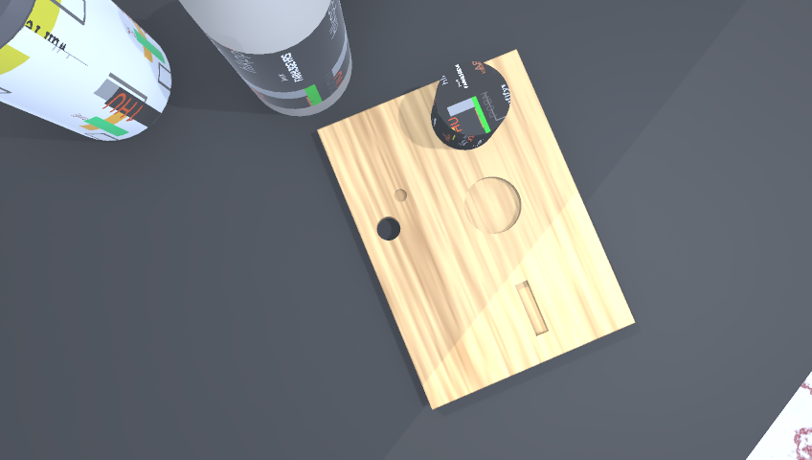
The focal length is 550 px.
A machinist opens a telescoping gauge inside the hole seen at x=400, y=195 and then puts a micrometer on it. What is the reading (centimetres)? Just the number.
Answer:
0.7
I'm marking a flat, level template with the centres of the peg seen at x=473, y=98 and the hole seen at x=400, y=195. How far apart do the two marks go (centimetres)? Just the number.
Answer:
5.5
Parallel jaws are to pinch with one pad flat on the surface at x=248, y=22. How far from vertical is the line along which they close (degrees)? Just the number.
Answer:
62
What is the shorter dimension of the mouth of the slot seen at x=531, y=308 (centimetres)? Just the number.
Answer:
0.7
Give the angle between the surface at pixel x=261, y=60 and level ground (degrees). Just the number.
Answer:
90
